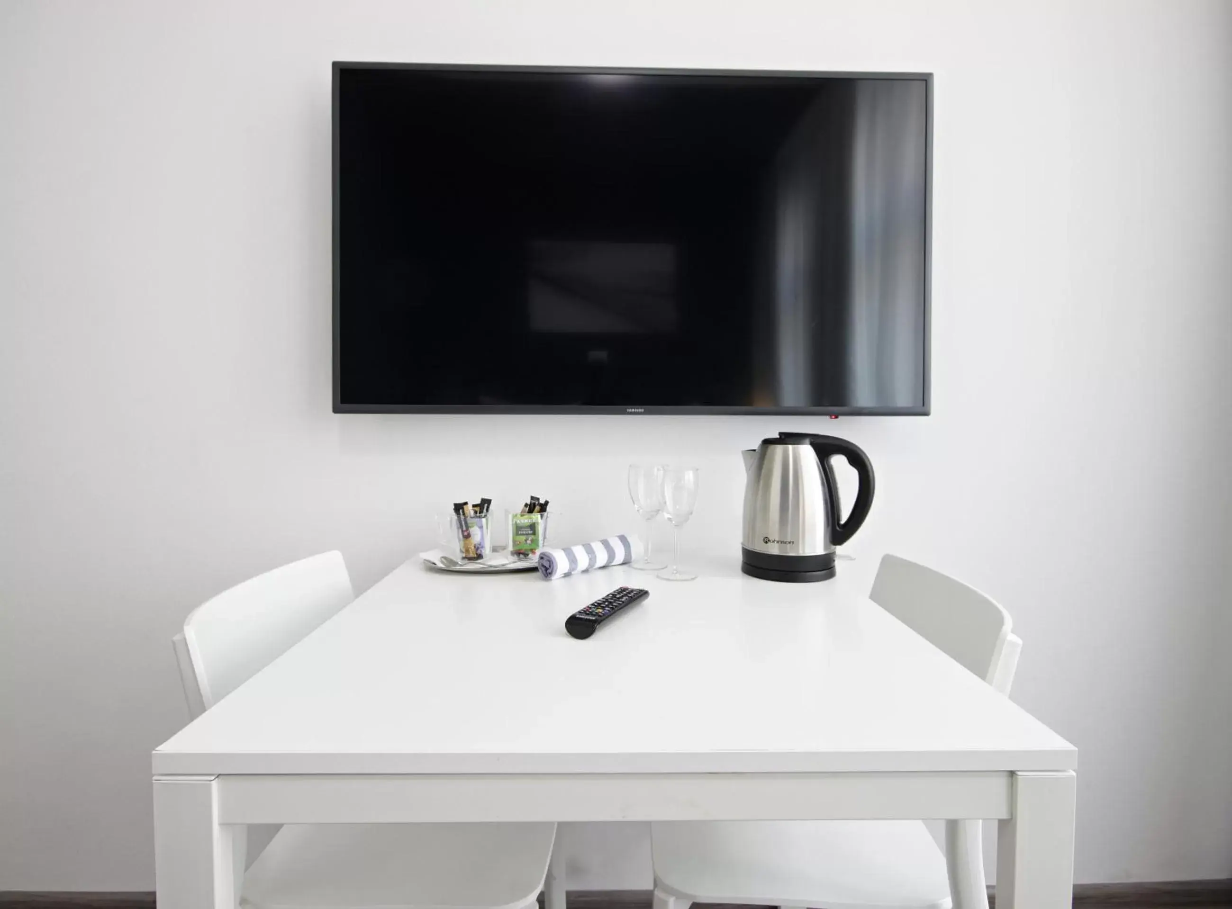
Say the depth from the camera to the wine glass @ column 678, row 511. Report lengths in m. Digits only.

1.177

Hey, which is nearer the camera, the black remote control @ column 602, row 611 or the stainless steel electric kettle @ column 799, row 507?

black remote control

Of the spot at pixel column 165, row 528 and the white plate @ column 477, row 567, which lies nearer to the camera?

white plate @ column 477, row 567

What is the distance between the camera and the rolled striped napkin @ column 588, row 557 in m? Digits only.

1.197

